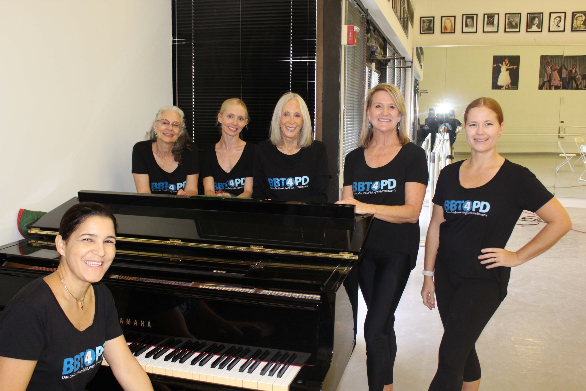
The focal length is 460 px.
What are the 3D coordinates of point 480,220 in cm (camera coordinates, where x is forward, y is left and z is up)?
(182, -74, -10)

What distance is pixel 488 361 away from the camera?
116 inches

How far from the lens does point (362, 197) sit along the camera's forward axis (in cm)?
223

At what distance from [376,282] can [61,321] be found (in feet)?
4.41

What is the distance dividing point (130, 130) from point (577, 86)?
28.6 ft

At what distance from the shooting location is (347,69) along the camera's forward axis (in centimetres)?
461

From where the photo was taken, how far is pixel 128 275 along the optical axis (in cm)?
171

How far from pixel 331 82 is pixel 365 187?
1.86 m

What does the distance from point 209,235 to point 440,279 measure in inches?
38.9

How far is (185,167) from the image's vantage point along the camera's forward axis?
303 centimetres

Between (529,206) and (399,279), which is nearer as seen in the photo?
(529,206)

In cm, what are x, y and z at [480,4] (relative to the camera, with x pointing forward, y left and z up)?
(921, -377, 384)

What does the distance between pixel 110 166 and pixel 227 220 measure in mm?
1525

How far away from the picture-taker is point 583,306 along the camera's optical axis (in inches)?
153

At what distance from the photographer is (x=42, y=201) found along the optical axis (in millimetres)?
2637

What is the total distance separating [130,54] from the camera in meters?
3.34

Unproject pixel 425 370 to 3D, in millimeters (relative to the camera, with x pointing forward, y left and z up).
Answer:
(2814, -809, -1073)

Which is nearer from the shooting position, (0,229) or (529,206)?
(529,206)

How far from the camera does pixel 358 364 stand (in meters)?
2.90

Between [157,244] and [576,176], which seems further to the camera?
[576,176]

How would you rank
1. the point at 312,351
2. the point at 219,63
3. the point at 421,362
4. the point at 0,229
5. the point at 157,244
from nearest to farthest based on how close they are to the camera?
the point at 312,351 → the point at 157,244 → the point at 0,229 → the point at 421,362 → the point at 219,63

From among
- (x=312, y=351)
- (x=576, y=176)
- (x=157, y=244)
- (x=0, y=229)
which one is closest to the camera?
(x=312, y=351)

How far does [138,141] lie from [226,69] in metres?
1.06
